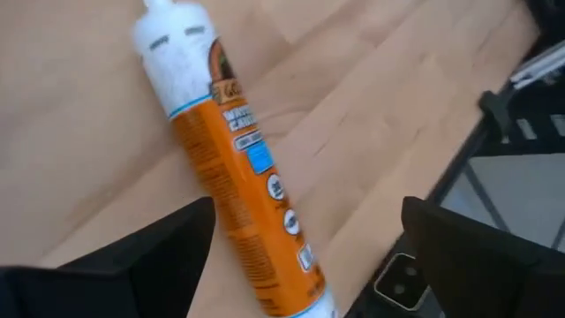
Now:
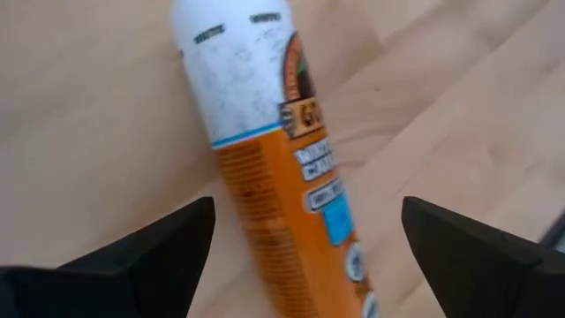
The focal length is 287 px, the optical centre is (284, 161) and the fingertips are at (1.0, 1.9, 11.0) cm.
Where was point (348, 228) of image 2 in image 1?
[268, 163]
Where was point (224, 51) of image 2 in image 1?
[169, 53]
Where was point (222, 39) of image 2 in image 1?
[167, 46]
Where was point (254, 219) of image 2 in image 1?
[201, 162]
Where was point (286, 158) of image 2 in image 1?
[217, 117]
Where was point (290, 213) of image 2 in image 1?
[224, 153]
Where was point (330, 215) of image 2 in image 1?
[252, 153]
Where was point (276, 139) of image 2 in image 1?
[209, 105]
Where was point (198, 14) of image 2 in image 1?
[150, 32]
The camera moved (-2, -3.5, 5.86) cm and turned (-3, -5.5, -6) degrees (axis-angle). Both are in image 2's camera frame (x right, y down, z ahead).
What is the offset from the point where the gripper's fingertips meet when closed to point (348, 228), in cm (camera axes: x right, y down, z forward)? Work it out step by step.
In image 1: (268, 163)
Lens distortion: small
Corrected for the turn = (268, 163) rotated by (3, 5.5, 6) degrees = (296, 148)
Shift in y = 148 - 228 = -80 px
Pixels from centre = 148 - 161 = -13 px
Depth = (focal length * move down - pixels from centre * move ahead) / shift = (287 * (-3.5) - (-13) * 5.86) / (-80) = (-1004.5 - (-76.18)) / (-80) = -928.32 / (-80) = 11.6 cm
Right of the camera = (x - centre x) * depth / focal length = (348 - 284) * 11.6 / 287 = 2.6 cm
Down from the camera = (y - centre y) * depth / focal length = (228 - 161) * 11.6 / 287 = 2.7 cm
From the fingertips = (right, down, depth) - fingertips = (2.6, 2.7, 11.6) - (1.0, 1.9, 11.0) = (1.6, 0.8, 0.6) cm
Between the fingers? yes
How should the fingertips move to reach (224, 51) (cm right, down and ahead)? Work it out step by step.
In image 1: (169, 53)
Lens distortion: small
Corrected for the turn = (169, 53) rotated by (3, 5.5, 6) degrees = (210, 29)
Shift in y = 29 - 51 = -22 px
Pixels from centre = 29 - 161 = -132 px
Depth = (focal length * move down - pixels from centre * move ahead) / shift = (287 * (-3.5) - (-132) * 5.86) / (-22) = (-1004.5 - (-773.52)) / (-22) = -230.98 / (-22) = 10.5 cm
Right of the camera = (x - centre x) * depth / focal length = (224 - 284) * 10.5 / 287 = -2.2 cm
Down from the camera = (y - centre y) * depth / focal length = (51 - 161) * 10.5 / 287 = -4.0 cm
From the fingertips = (right, down, depth) - fingertips = (-2.2, -4.0, 10.5) - (1.0, 1.9, 11.0) = (-3.2, -5.9, -0.5) cm
Between the fingers? no
